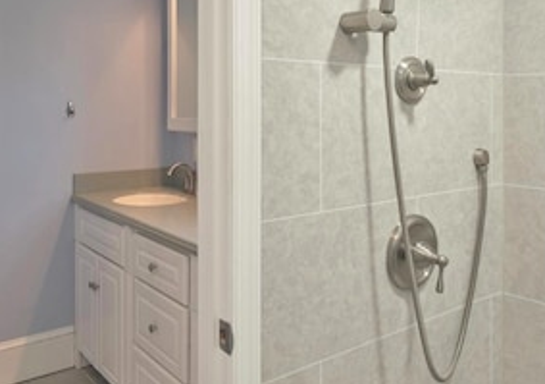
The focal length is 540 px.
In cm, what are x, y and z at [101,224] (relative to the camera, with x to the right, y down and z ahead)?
(-76, 14, 261)

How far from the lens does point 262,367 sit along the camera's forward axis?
1.13 meters

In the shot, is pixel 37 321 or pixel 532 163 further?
pixel 37 321

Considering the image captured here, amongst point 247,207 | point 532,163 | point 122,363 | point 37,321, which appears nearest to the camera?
point 247,207

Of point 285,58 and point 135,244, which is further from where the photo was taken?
point 135,244

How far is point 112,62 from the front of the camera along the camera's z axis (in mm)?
2983

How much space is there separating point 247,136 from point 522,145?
900 mm

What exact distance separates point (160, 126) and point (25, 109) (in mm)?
689

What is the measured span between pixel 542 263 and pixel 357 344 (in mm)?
630

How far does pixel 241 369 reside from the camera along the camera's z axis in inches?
43.0

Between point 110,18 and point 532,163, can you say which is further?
point 110,18

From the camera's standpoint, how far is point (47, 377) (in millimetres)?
2943

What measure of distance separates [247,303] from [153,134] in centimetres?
224

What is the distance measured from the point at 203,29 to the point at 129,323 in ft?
5.15

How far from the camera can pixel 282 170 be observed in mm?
1118

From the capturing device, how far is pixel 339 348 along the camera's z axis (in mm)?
1248

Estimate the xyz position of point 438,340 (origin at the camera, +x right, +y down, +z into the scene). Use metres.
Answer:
(0.45, 0.40, 1.45)

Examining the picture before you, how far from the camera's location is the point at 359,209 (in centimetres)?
124

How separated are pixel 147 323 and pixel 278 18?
4.78 ft

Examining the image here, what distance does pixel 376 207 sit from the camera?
4.18 feet

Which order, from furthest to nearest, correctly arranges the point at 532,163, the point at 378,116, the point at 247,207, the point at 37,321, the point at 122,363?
the point at 37,321, the point at 122,363, the point at 532,163, the point at 378,116, the point at 247,207

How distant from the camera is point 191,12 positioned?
9.16ft

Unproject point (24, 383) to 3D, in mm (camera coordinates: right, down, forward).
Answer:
(-1187, 916, 2891)
